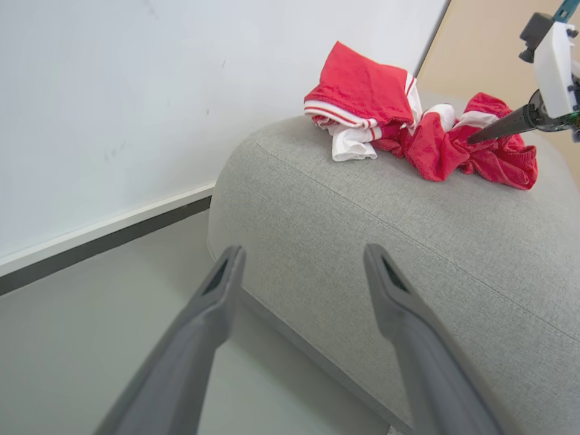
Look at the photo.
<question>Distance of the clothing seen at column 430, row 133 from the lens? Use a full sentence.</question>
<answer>The z-distance from the camera to the clothing seen at column 430, row 133 is 36 cm.</answer>
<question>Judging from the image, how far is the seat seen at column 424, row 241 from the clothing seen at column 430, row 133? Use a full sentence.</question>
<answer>The seat seen at column 424, row 241 and the clothing seen at column 430, row 133 sit about 14 cm from each other.</answer>
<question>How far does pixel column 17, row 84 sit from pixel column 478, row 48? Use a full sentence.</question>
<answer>A straight line from pixel column 478, row 48 to pixel column 17, row 84 would be 159 cm long.</answer>
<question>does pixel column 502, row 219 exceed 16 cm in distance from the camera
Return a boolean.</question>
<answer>true</answer>
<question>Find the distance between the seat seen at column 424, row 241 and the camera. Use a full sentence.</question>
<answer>From the lens, the seat seen at column 424, row 241 is about 31 cm away.</answer>
